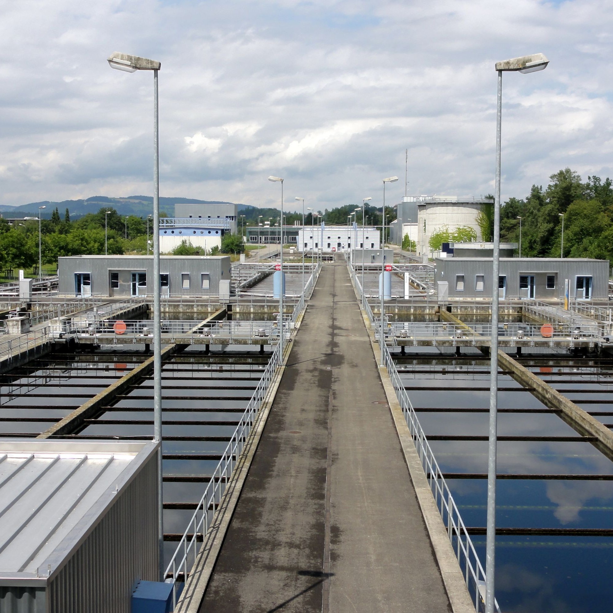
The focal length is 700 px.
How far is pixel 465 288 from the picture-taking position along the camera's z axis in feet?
174

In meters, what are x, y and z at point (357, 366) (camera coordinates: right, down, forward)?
(2.00, 2.34, 27.38)

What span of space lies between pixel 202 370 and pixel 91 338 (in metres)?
6.60

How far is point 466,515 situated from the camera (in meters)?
17.4

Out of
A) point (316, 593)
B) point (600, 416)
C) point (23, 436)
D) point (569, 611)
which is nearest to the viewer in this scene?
point (316, 593)

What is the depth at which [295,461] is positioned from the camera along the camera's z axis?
54.7ft

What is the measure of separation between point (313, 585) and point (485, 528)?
6.58 metres

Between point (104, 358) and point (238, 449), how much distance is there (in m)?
19.1

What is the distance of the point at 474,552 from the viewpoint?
1142 cm

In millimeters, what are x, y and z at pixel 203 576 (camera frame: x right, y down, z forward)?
(-1686, 4421, 11430)

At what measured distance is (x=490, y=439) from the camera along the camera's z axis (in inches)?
407

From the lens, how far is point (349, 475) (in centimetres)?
1583

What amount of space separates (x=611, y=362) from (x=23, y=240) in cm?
5676

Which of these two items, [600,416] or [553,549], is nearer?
[553,549]

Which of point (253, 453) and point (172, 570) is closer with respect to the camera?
point (172, 570)

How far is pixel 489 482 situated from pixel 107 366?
2715 centimetres

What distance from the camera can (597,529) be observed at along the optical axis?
53.5 feet

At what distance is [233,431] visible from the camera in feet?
78.5

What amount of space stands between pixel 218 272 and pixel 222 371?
21097 millimetres

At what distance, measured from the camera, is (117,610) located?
8.72m

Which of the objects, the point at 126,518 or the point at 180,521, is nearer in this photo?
the point at 126,518

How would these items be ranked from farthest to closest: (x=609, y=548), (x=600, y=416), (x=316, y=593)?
1. (x=600, y=416)
2. (x=609, y=548)
3. (x=316, y=593)

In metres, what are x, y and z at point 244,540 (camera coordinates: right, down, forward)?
(-1.13, 4.27, 12.73)
